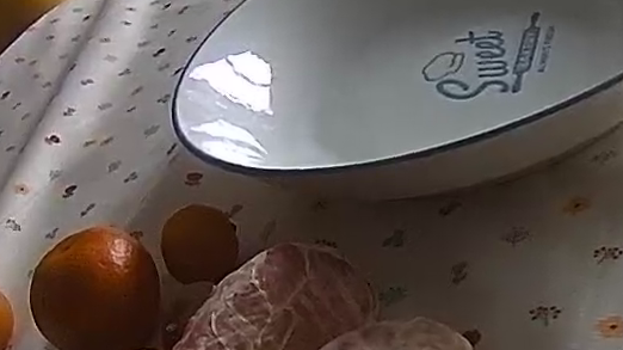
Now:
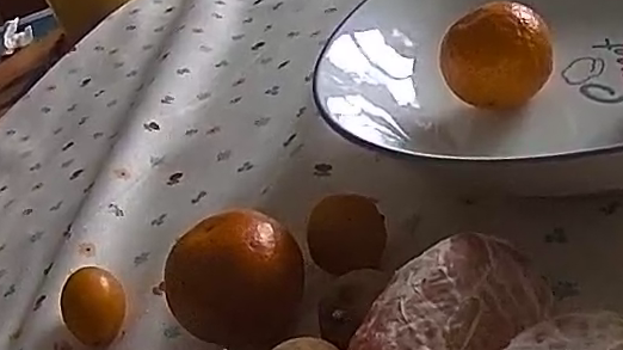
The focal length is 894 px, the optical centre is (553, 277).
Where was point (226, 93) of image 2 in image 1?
[124, 103]
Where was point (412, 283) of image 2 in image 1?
[224, 298]
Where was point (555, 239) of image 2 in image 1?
[393, 243]
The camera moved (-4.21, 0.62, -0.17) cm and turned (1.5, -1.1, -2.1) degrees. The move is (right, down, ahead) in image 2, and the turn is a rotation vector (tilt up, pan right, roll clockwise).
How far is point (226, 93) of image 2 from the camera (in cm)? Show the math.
Same point in image 1: (124, 103)
Lens distortion: too large to triangulate
Estimated depth ≈ 40.6 cm
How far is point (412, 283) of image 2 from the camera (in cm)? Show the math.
Same point in image 1: (224, 298)
Lens distortion: too large to triangulate
Estimated depth ≈ 20.7 cm
